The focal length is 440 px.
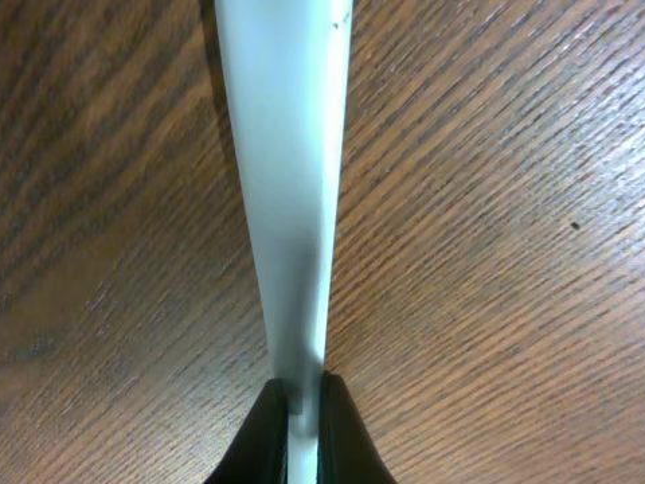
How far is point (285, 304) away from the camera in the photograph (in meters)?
0.091

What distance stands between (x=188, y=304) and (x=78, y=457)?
0.237ft

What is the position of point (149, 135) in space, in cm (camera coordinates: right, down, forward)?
(-3.2, -2.0, 7.7)

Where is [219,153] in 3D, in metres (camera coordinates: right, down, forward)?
(-0.019, -0.016, 0.078)

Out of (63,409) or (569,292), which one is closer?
(569,292)

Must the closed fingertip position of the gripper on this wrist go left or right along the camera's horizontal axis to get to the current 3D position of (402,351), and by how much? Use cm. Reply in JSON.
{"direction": "right", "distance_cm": 2.4}

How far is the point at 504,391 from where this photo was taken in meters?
0.099

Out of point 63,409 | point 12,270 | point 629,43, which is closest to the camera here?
point 629,43

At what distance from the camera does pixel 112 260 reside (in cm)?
9.0

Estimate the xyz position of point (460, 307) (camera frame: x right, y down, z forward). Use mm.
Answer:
(27, 13, 89)

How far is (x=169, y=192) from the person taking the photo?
0.082 meters

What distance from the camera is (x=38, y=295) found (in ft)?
0.317

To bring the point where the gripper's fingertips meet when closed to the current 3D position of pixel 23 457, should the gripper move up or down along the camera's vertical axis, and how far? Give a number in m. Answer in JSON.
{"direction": "down", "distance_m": 0.032}

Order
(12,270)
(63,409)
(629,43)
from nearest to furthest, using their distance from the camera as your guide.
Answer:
(629,43) < (12,270) < (63,409)

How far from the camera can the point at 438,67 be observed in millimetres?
69

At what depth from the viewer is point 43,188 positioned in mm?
84

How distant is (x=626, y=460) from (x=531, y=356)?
1.56 inches

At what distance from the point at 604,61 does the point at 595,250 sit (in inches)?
1.29

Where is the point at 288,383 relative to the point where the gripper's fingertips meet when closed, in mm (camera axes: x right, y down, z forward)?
(-1, -2, 5)

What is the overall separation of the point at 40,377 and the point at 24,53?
8.1 cm

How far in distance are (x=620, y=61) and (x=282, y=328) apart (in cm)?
7.5

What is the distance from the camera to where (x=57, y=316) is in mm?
99

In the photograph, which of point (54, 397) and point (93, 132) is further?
point (54, 397)

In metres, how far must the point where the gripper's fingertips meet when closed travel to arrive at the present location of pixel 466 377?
0.039

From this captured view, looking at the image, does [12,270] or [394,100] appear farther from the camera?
[12,270]

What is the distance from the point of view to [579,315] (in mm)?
88

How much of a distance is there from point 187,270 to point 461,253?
5.5cm
